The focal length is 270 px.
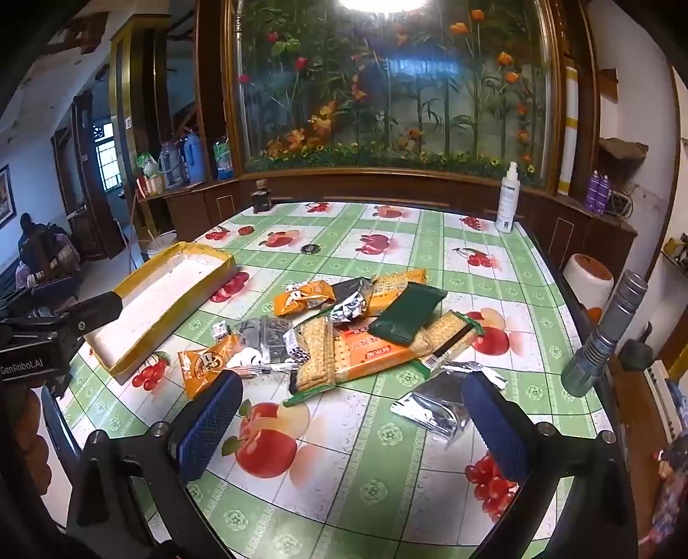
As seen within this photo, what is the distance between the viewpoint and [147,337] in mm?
282

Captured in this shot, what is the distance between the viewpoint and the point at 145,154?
1371 mm

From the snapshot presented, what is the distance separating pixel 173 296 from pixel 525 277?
2.080 feet

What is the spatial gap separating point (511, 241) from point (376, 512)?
58.5 cm

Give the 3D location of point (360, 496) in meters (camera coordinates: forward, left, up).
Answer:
(0.170, -0.007, -0.162)

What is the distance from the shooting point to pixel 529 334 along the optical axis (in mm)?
298

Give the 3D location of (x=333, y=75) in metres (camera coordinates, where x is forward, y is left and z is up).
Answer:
(1.009, 0.088, 1.132)

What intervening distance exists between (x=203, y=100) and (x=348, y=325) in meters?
1.788

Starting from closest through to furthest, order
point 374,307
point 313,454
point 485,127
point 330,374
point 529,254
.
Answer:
1. point 313,454
2. point 330,374
3. point 374,307
4. point 529,254
5. point 485,127

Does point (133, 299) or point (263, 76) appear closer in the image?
point (133, 299)

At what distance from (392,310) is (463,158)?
1.246 m

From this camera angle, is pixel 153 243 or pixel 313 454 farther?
pixel 153 243

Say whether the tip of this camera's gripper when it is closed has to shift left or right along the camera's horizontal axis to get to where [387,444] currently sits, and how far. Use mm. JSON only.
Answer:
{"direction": "right", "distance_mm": 31}

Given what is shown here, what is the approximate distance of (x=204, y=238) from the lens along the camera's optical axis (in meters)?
0.585

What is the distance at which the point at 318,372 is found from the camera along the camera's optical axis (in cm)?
23.3

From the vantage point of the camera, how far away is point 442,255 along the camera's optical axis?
466 millimetres

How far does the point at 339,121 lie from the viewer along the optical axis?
1.168 m

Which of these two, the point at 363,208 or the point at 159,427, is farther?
the point at 363,208

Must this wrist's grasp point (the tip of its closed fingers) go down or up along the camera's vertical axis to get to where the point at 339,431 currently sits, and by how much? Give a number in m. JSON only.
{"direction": "down", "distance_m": 0.087}

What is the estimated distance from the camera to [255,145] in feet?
4.479

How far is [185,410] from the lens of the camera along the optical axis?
0.233 ft

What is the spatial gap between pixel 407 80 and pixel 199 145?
52.41 inches

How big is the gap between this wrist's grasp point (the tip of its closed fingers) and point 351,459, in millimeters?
124

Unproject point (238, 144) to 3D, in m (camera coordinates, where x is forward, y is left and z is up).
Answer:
(1.316, 0.686, 0.927)

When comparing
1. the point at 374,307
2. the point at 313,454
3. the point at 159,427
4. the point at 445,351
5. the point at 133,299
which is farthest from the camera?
the point at 133,299

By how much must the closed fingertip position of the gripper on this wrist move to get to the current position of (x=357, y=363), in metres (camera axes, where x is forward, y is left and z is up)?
(0.122, -0.005, -0.028)

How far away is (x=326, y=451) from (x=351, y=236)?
0.430 meters
